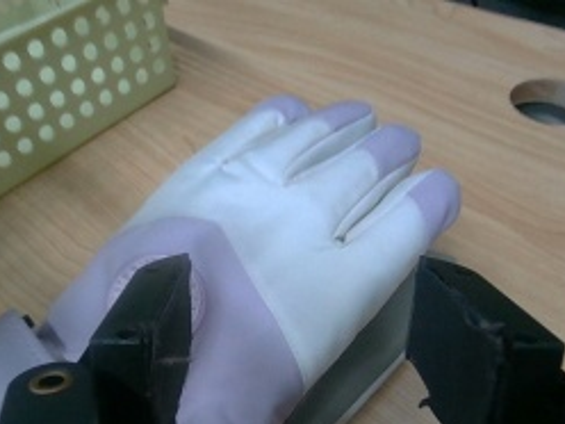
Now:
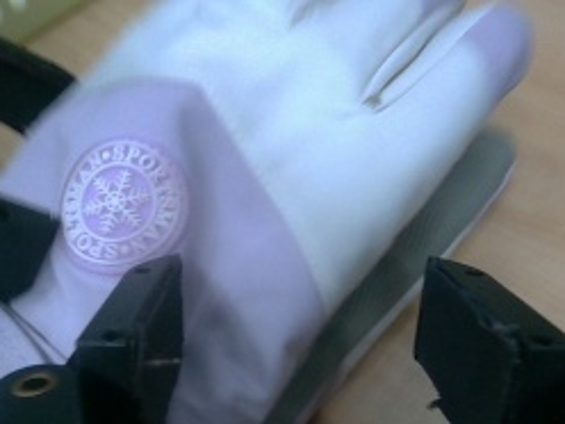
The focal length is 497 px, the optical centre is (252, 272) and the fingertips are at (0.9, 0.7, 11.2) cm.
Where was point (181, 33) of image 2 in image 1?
[207, 186]
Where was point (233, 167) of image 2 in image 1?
[240, 281]
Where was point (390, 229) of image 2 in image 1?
[352, 329]
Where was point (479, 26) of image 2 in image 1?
[421, 185]
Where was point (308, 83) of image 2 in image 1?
[296, 225]
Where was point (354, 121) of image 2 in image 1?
[326, 253]
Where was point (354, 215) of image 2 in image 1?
[325, 317]
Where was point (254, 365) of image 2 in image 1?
[250, 422]
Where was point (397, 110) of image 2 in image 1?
[358, 245]
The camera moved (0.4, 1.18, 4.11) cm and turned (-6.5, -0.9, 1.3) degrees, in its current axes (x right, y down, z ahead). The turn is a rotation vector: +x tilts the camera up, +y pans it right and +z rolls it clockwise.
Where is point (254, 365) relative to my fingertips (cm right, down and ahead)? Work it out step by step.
Same point in image 1: (250, 422)
Lens distortion: small
Corrected for the turn = (250, 422) rotated by (6.5, 0.9, -1.3) degrees = (260, 362)
Shift in x = 260 - 254 = 6 px, too small to triangulate
Estimated depth: about 9.0 cm
Right of the camera = (x - centre x) * depth / focal length = (254 - 252) * 9.0 / 497 = 0.0 cm
Down from the camera = (y - centre y) * depth / focal length = (365 - 272) * 9.0 / 497 = 1.7 cm
From the fingertips = (right, down, depth) - fingertips = (0.0, 1.7, 9.0) - (0.9, 0.7, 11.2) = (-0.9, 1.0, -2.2) cm
If I closed now, would that point be between the fingertips? yes
